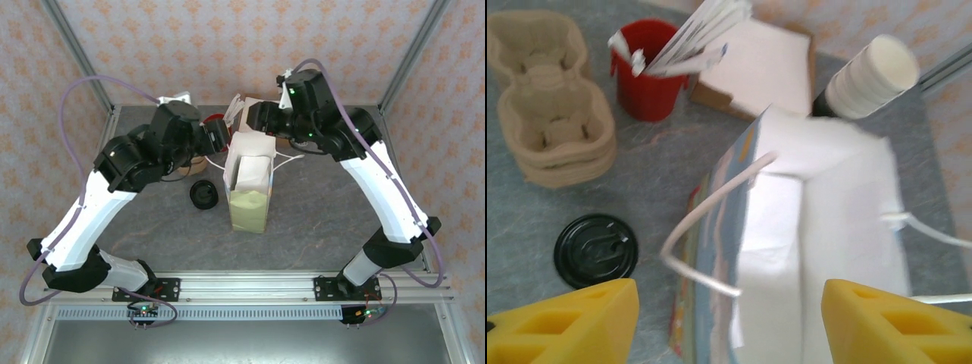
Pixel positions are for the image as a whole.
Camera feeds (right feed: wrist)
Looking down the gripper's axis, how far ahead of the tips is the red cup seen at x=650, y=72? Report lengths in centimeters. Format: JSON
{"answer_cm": 33.8}
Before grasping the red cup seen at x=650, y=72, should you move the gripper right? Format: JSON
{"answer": false}
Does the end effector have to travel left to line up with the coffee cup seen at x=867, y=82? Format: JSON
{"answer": false}
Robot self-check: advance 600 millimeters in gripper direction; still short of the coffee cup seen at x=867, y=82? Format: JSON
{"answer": false}
